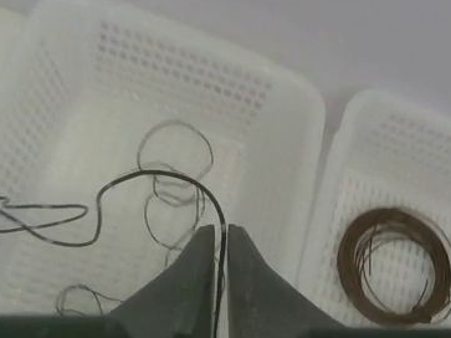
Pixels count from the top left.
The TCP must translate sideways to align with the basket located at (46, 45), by 14 centimetres to the left.
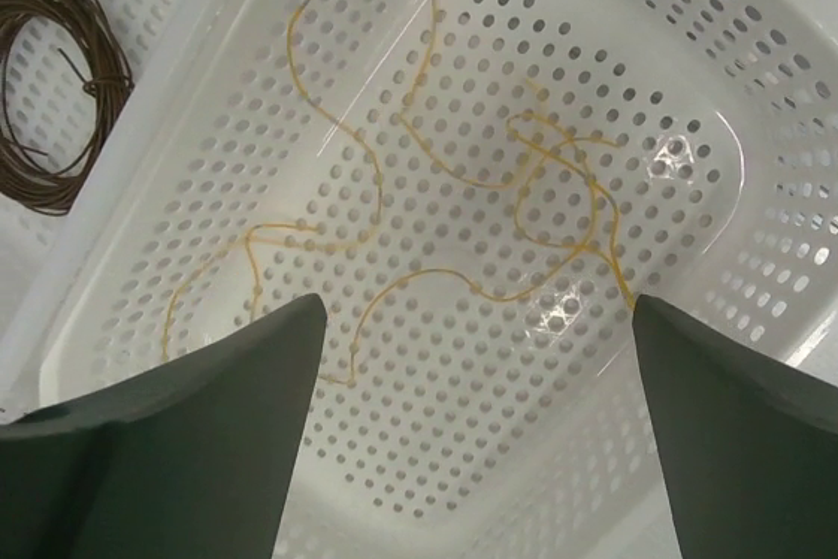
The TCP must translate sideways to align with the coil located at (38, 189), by 27 centimetres to the left.
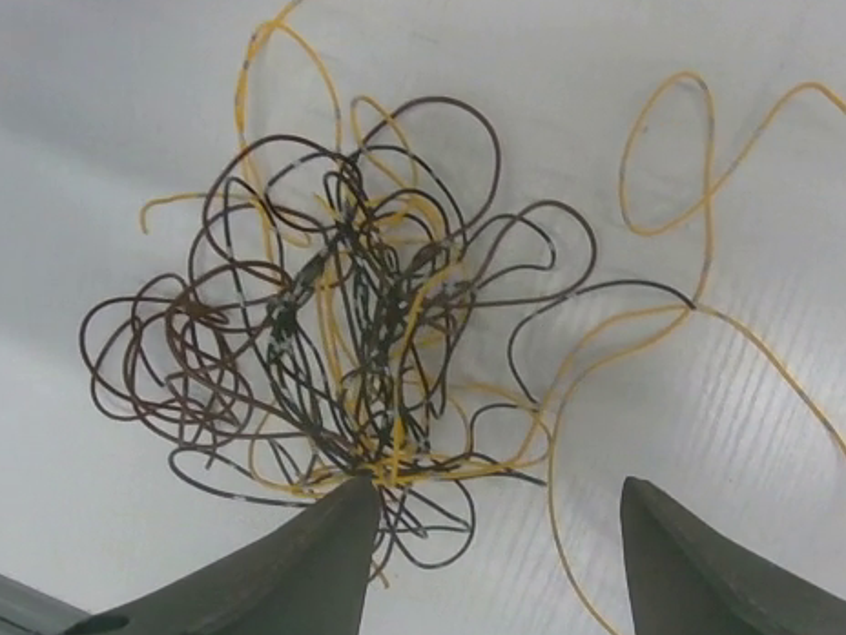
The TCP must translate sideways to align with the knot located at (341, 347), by 6 centimetres to the left.
